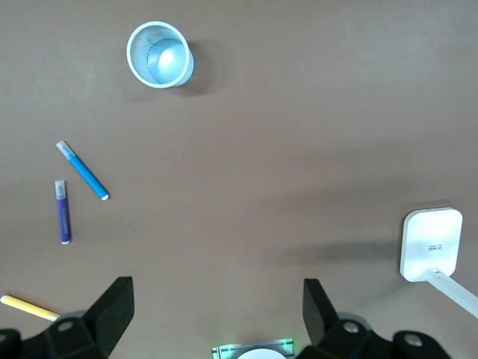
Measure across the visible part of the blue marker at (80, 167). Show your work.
Actual span ≈ 13.5 cm
Endpoints: (59, 142), (106, 198)
Span in the image = √((106 - 59)² + (198 - 142)²) = 73 px
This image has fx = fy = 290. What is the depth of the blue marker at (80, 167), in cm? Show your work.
Distance from the camera = focal length · actual span / span in the image = 290 · 13.5 / 73 = 53.6 cm
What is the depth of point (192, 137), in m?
0.544
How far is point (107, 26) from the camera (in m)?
0.493
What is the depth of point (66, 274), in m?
0.605
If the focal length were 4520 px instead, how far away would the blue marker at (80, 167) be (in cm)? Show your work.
Distance from the camera = focal length · actual span / span in the image = 4520 · 13.5 / 73 = 835.9 cm
